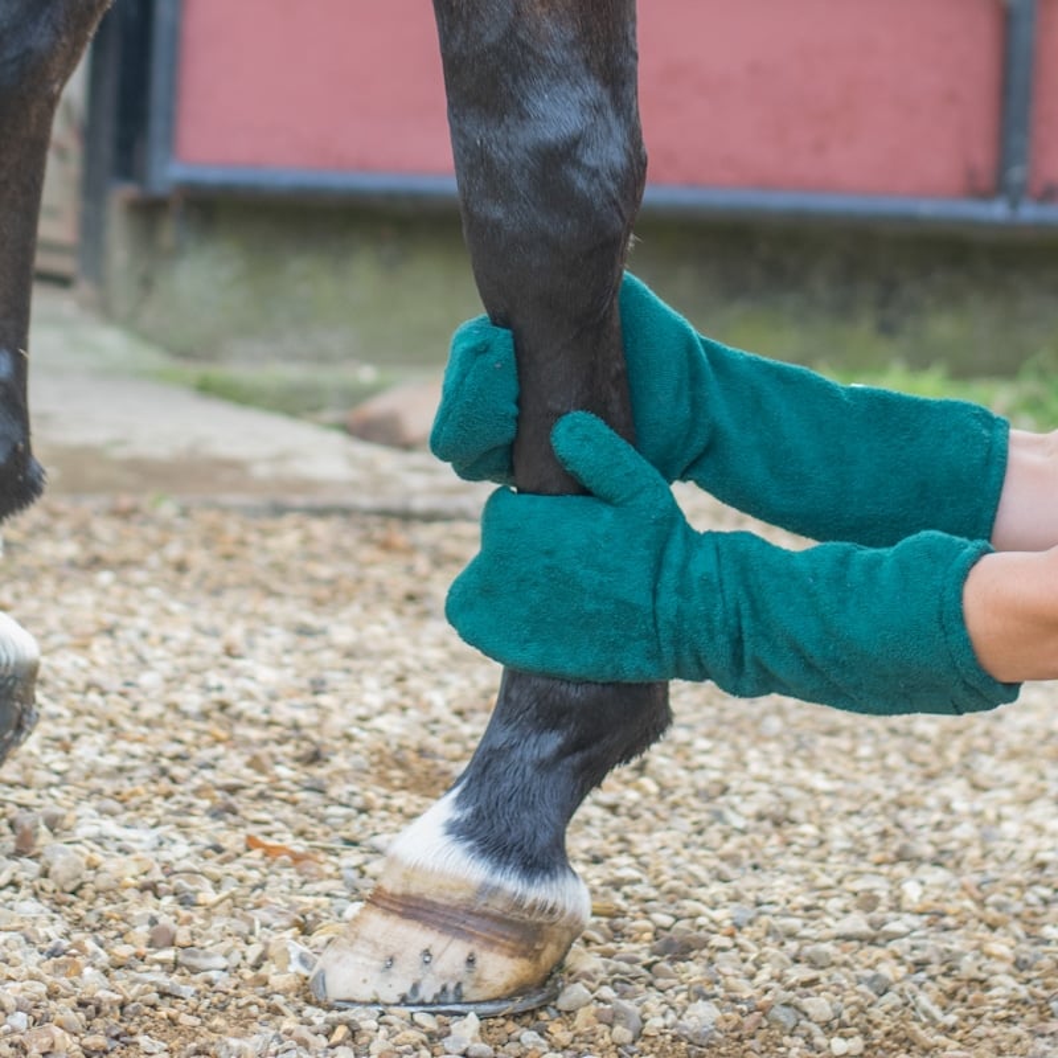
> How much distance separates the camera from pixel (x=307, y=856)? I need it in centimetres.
The camera is 149 centimetres from pixel (x=307, y=856).
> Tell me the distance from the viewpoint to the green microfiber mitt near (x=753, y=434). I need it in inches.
It's roughly 53 inches from the lens.
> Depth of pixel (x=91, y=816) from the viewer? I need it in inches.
Pixel (x=91, y=816) sits about 59 inches away.
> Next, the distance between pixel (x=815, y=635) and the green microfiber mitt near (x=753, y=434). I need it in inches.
Just about 6 inches.
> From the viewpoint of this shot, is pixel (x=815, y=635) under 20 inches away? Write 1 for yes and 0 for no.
0
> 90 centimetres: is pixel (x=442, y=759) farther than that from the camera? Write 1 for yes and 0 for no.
1
